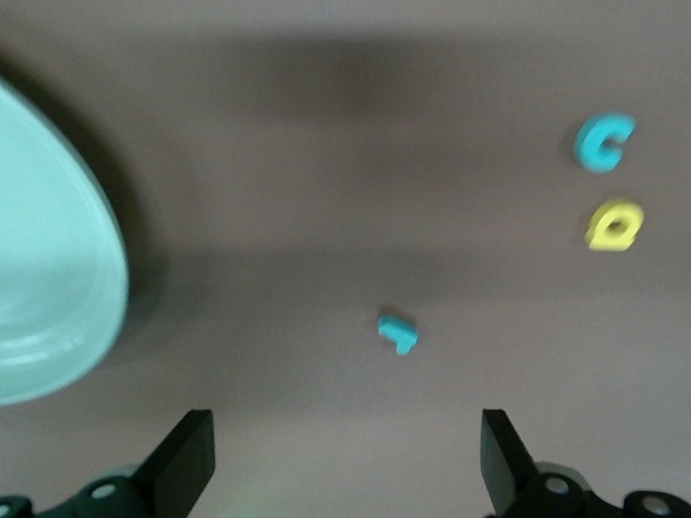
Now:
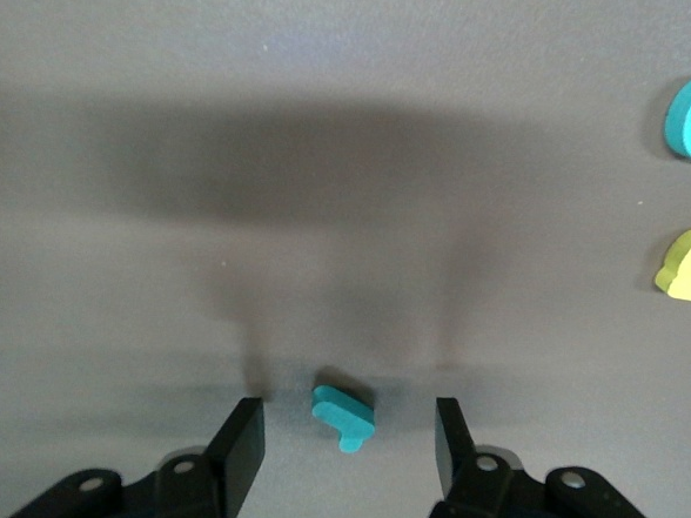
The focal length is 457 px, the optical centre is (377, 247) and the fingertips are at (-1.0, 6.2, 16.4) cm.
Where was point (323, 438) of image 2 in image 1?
[386, 346]
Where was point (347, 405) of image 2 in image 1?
[399, 326]
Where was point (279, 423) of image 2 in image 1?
[358, 339]
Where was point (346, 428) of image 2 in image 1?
[400, 340]
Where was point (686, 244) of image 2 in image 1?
[598, 215]
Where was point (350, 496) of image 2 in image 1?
[407, 381]
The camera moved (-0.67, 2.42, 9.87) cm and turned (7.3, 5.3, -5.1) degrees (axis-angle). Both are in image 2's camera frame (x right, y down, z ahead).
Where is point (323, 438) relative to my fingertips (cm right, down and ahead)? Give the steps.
Match in image 1: (386, 346)
Lens distortion: small
With the camera's turn undone = (386, 346) rotated by (-7.3, -5.3, 5.1) degrees = (331, 408)
Parallax in y = 408 − 438 = -30 px
Pixels from centre = 408 − 247 = 161 px
Depth = (focal length × move down − pixels from centre × move ahead) ÷ parallax = (457 × 2.42 − 161 × 9.87) ÷ (-30) = (1105.94 − 1589.07) ÷ (-30) = -483.13 ÷ (-30) = 16.1 cm
Right of the camera = (x − centre x) × depth ÷ focal length = (323 − 377) × 16.1 ÷ 457 = -1.9 cm
Down from the camera = (y − centre y) × depth ÷ focal length = (438 − 247) × 16.1 ÷ 457 = 6.7 cm
From the fingertips = (right, down, depth) − fingertips = (-1.9, 6.7, 16.1) − (-1.0, 6.2, 16.4) = (-0.9, 0.5, -0.3) cm
Between the fingers? yes
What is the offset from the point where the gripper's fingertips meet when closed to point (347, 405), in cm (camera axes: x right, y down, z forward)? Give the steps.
Match in image 1: (399, 326)
Lens distortion: small
With the camera's turn undone = (399, 326) rotated by (-7.3, -5.3, 5.1) degrees = (347, 387)
Parallax in y = 387 − 405 = -18 px
Pixels from centre = 387 − 247 = 140 px
Depth = (focal length × move down − pixels from centre × move ahead) ÷ parallax = (457 × 2.42 − 140 × 9.87) ÷ (-18) = (1105.94 − 1381.8) ÷ (-18) = -275.86 ÷ (-18) = 15.3 cm
Right of the camera = (x − centre x) × depth ÷ focal length = (347 − 377) × 15.3 ÷ 457 = -1.0 cm
Down from the camera = (y − centre y) × depth ÷ focal length = (405 − 247) × 15.3 ÷ 457 = 5.3 cm
From the fingertips = (right, down, depth) − fingertips = (-1.0, 5.3, 15.3) − (-1.0, 6.2, 16.4) = (0.0, -0.9, -1.1) cm
Between the fingers? maybe
